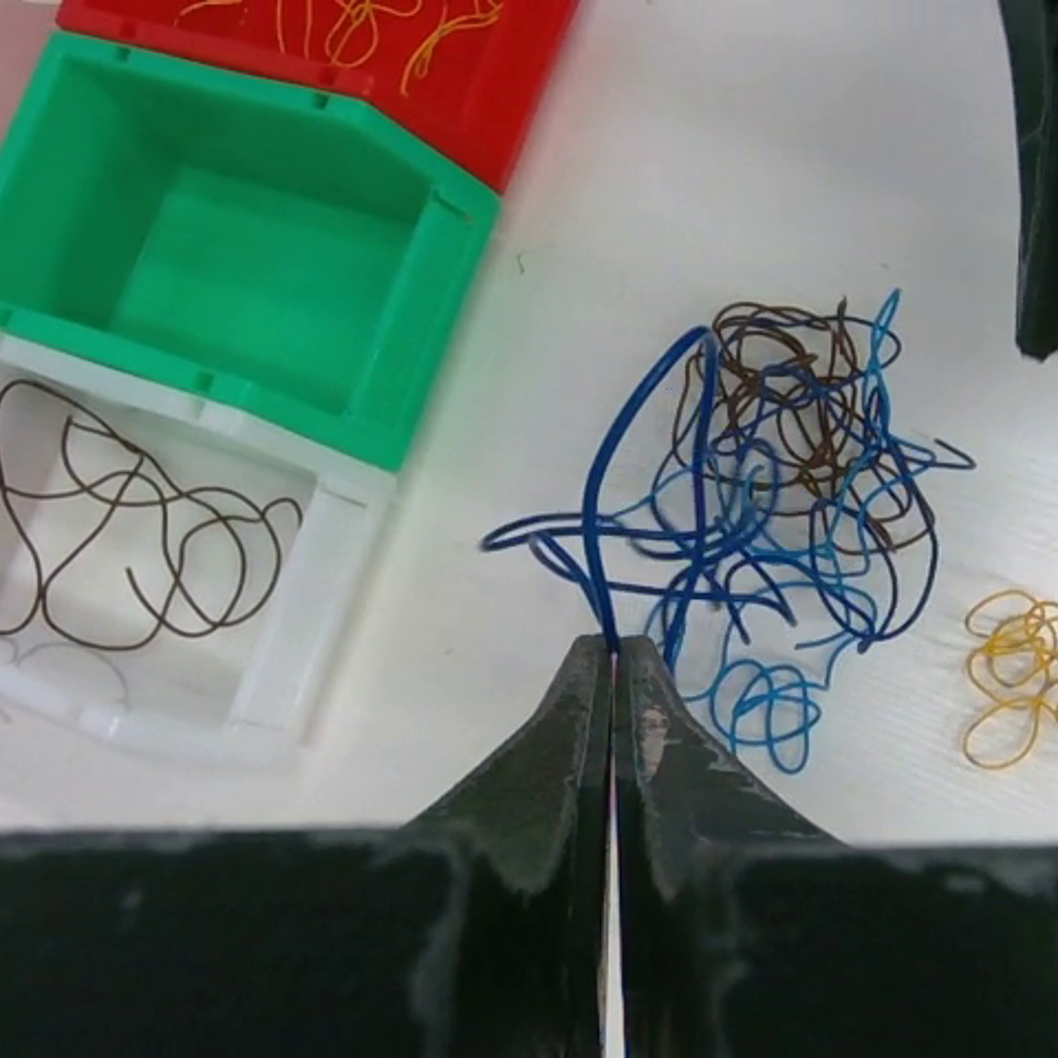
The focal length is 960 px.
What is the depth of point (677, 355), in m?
0.391
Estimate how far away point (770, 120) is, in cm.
40.3
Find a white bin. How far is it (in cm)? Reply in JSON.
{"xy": [162, 684], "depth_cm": 39.7}
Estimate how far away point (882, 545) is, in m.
0.365
